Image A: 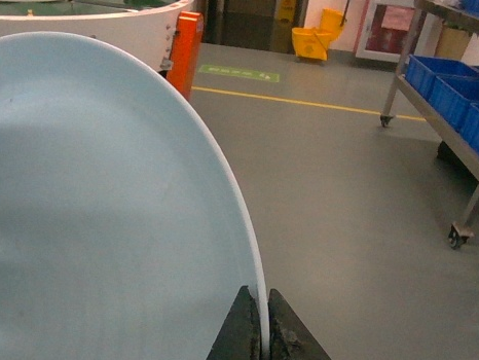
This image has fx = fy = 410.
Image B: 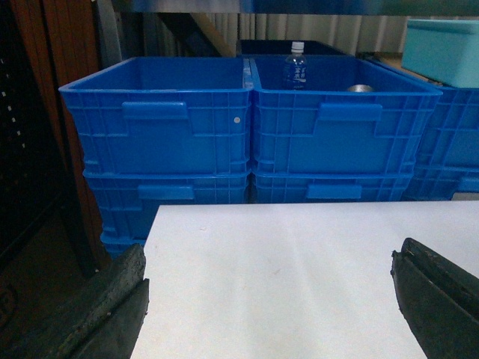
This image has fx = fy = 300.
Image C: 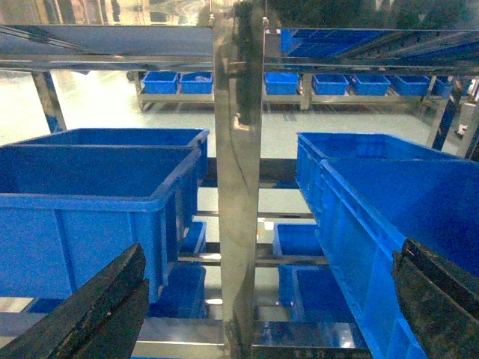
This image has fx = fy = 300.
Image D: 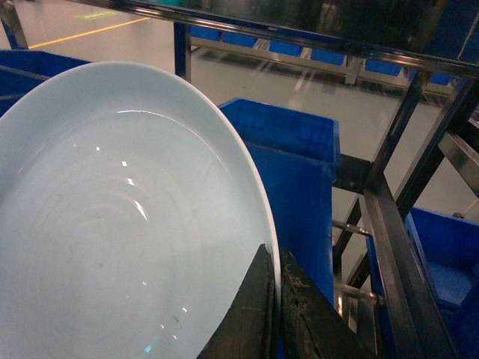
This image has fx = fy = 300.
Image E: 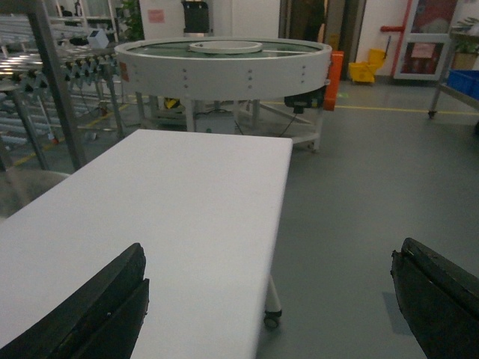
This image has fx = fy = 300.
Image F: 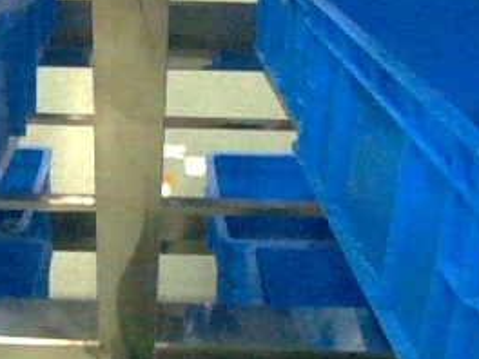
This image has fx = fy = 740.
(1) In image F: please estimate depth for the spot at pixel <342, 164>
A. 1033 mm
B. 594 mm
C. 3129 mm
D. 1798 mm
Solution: B. 594 mm
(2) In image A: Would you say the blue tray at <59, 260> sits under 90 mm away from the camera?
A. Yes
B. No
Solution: B. No
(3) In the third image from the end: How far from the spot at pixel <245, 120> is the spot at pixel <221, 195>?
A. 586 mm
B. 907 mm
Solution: B. 907 mm
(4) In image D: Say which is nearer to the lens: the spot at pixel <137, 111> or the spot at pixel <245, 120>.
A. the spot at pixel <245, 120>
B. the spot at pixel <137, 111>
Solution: B. the spot at pixel <137, 111>
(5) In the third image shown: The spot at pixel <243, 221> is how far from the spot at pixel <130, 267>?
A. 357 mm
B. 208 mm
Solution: B. 208 mm
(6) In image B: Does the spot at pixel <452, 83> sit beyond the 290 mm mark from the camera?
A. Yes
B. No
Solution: A. Yes
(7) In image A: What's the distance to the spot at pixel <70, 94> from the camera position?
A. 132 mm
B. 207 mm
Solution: A. 132 mm
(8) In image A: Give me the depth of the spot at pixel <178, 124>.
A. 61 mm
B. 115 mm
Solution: B. 115 mm
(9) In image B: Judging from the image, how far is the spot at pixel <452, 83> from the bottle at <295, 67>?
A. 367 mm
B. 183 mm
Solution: A. 367 mm
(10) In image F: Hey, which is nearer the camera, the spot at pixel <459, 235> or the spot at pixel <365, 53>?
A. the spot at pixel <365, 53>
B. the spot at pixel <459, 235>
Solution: B. the spot at pixel <459, 235>
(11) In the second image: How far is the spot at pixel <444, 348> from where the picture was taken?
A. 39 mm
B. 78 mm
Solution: B. 78 mm
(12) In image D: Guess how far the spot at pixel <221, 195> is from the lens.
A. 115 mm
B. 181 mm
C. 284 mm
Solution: A. 115 mm
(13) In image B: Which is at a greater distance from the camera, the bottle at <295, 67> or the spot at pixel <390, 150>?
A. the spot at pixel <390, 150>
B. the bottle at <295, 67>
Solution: B. the bottle at <295, 67>
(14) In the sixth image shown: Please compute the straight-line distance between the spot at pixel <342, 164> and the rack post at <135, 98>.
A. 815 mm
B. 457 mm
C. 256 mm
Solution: C. 256 mm
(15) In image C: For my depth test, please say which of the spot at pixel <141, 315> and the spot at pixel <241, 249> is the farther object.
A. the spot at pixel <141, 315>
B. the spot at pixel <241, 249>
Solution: B. the spot at pixel <241, 249>
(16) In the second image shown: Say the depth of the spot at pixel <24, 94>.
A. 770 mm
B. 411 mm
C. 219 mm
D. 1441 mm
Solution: A. 770 mm
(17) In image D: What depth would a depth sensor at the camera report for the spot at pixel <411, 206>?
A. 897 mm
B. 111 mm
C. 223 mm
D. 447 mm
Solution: A. 897 mm
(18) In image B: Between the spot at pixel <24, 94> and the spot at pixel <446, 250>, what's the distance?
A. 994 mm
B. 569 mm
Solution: A. 994 mm
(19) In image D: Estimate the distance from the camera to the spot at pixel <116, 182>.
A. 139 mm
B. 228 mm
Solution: A. 139 mm
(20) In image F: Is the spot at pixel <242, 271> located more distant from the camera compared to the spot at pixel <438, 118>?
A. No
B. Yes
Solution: B. Yes
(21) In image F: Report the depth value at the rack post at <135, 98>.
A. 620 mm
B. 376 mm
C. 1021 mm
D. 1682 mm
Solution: B. 376 mm
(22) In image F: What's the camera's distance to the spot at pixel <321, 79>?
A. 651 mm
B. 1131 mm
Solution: A. 651 mm
